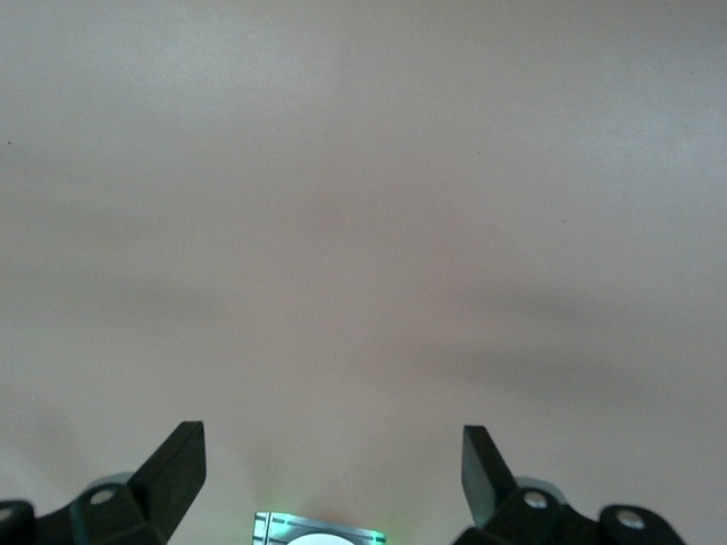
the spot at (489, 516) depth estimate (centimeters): 11.6
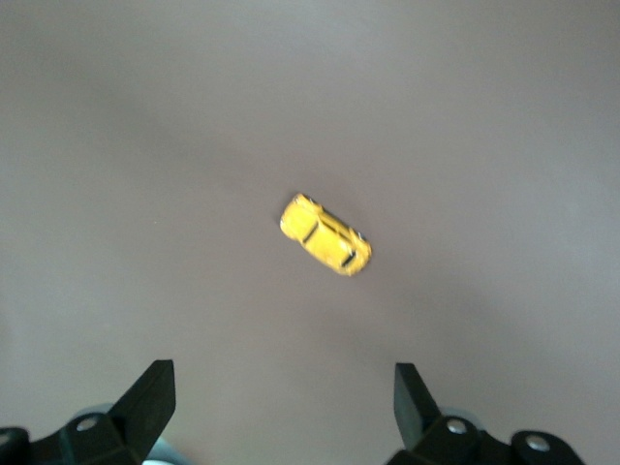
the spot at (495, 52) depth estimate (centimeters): 34.6
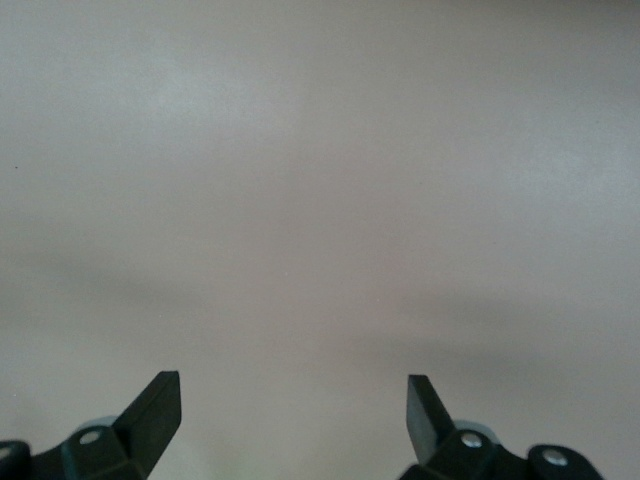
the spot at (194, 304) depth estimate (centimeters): 55.4
